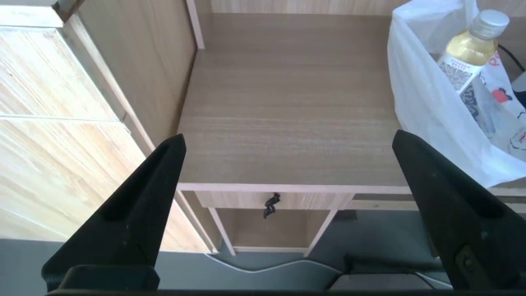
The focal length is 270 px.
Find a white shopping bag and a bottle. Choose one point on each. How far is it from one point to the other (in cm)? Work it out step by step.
White shopping bag: at (436, 115), depth ≈ 39.8 cm
Bottle: at (468, 53), depth ≈ 39.5 cm
Offset across the image ≈ 10.3 cm
Depth offset = 39.8 - 39.5 = 0.3 cm
Straight-line distance = sqrt(offset across the image^2 + depth offset^2) = sqrt(10.3^2 + 0.3^2) = 10.3 cm
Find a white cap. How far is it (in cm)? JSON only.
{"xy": [490, 23], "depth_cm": 36.4}
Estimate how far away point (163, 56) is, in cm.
44.3
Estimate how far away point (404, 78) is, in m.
0.459
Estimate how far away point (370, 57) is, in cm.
60.0
